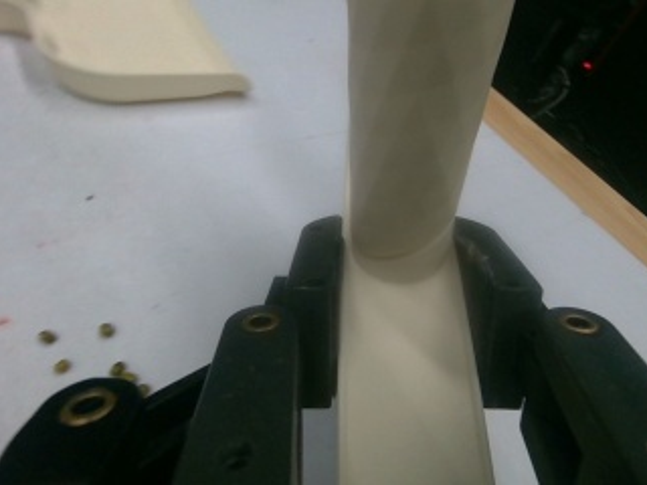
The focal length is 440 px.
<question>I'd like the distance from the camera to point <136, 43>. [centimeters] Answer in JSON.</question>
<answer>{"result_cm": 28.7}</answer>
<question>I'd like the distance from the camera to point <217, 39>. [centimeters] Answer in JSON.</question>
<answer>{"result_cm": 31.6}</answer>
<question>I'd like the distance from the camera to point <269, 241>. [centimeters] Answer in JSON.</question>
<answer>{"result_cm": 20.7}</answer>
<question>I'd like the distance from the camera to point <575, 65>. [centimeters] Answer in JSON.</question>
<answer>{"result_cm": 153.8}</answer>
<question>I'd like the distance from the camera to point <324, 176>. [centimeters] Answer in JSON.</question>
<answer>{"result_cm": 24.6}</answer>
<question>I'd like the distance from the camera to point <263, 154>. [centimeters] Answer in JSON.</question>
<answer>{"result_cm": 24.6}</answer>
